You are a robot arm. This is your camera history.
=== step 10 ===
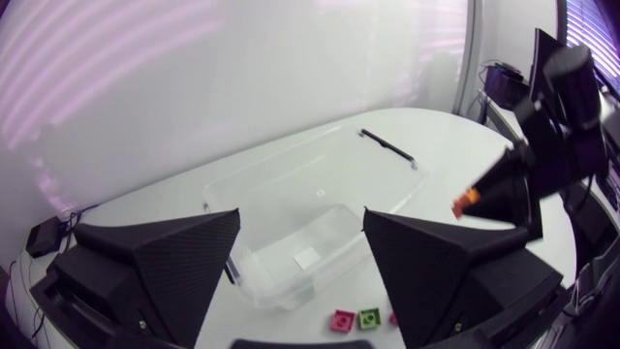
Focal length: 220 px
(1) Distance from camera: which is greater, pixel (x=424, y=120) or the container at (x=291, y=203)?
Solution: pixel (x=424, y=120)
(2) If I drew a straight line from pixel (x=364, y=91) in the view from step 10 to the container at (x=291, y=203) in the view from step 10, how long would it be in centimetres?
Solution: 57.7 centimeters
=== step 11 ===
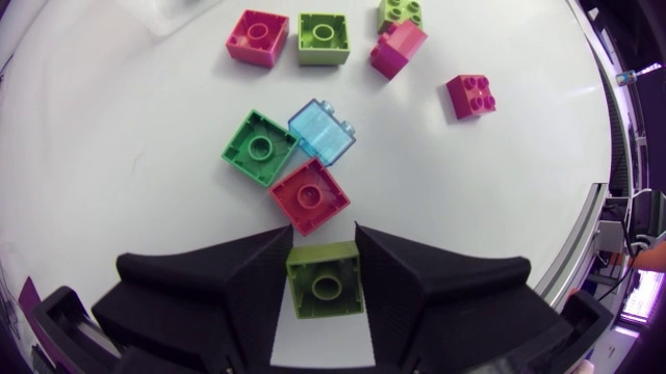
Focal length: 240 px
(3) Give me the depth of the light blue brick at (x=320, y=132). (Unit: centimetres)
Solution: 12.0 centimeters
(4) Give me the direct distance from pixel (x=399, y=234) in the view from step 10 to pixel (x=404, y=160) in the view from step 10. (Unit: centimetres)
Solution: 26.0 centimeters
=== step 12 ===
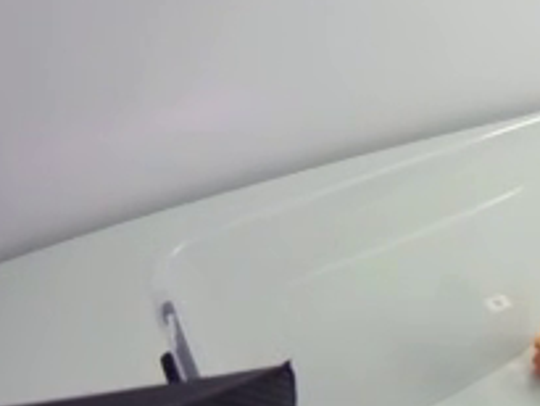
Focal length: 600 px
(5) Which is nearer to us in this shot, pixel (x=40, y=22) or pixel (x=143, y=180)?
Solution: pixel (x=40, y=22)
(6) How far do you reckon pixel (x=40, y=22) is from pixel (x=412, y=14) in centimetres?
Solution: 37.9 centimeters
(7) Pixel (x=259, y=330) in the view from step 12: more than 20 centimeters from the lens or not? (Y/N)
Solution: Y
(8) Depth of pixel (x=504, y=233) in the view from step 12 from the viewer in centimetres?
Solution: 33.6 centimeters
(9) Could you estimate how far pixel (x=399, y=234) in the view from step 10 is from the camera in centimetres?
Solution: 7.2 centimeters
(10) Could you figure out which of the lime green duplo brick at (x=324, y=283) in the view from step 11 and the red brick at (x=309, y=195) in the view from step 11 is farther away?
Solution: the red brick
